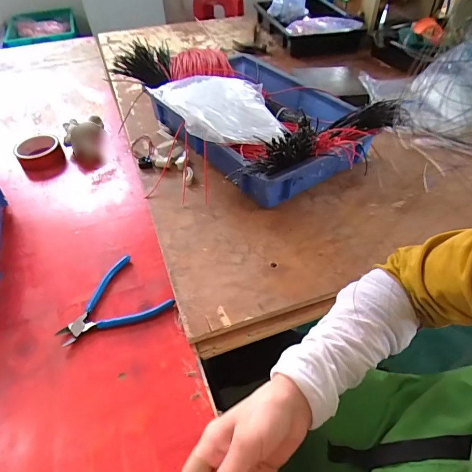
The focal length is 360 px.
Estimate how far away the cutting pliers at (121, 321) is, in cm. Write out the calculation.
Edges: (130, 258), (56, 334)
Physical span across the line of sight ~ 14.8 cm
Span in the image = sqrt((130 - 56)**2 + (334 - 258)**2) = 106 px
Distance = focal length * physical span / span in the image = 360 * 14.8 / 106 = 50.3 cm
